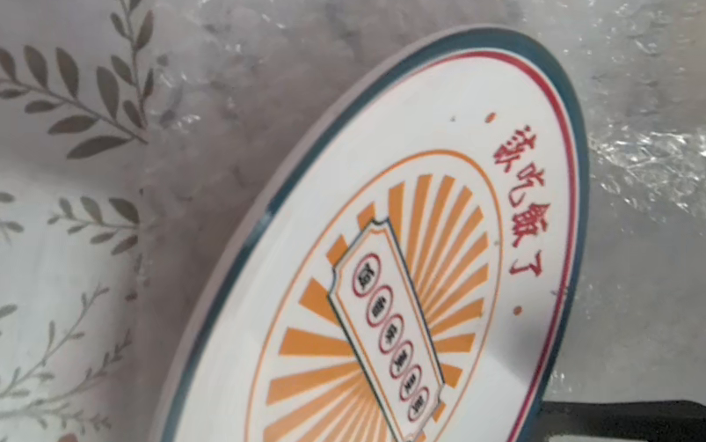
the spot at (x=615, y=45) camera distance ... 0.232 meters
the spot at (x=654, y=84) camera distance ... 0.260 meters
the spot at (x=420, y=30) camera distance ... 0.154 meters
the spot at (x=513, y=354) camera distance ... 0.228 meters
